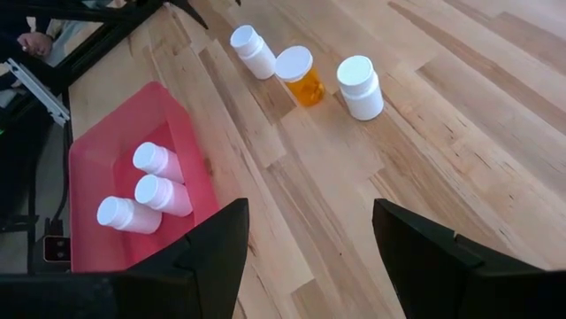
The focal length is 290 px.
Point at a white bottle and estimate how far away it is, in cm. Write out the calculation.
Pixel: (256, 56)
Endpoints: (237, 28), (271, 76)
Apparent span = √((271 − 237)² + (76 − 28)²) = 59 px
Actual span ≈ 7.7 cm
Depth = focal length × actual span ÷ apparent span = 290 × 7.7 ÷ 59 = 37.8 cm
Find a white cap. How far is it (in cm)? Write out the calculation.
Pixel: (294, 65)
Endpoints: (279, 77), (307, 49)
Apparent span = √((307 − 279)² + (77 − 49)²) = 40 px
Actual span ≈ 4.5 cm
Depth = focal length × actual span ÷ apparent span = 290 × 4.5 ÷ 40 = 32.6 cm
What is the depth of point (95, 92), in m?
0.610
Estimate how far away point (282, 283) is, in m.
0.307
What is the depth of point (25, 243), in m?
1.914
